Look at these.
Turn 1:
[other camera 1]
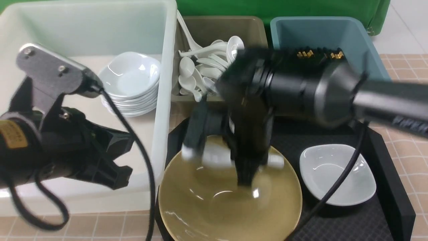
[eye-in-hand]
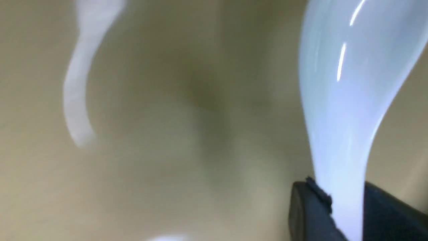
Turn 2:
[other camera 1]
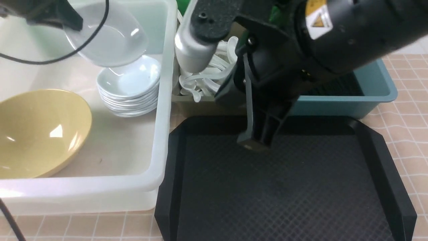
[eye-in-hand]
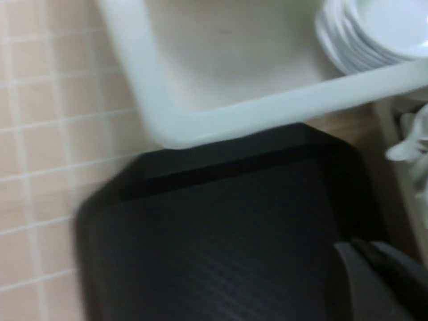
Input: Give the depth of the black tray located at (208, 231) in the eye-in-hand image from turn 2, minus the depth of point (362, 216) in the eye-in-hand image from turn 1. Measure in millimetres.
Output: 298
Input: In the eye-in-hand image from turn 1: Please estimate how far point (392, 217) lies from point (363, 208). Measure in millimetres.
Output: 12
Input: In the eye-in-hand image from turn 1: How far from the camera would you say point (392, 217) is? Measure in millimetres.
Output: 88
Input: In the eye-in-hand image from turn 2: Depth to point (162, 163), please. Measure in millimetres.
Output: 371
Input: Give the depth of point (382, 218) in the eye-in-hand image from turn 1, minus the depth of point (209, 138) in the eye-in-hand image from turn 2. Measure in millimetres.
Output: -180
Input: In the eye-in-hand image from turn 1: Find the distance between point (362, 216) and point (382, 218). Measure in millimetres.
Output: 11
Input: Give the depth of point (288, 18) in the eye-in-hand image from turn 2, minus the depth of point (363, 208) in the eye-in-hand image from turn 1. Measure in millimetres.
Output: 399
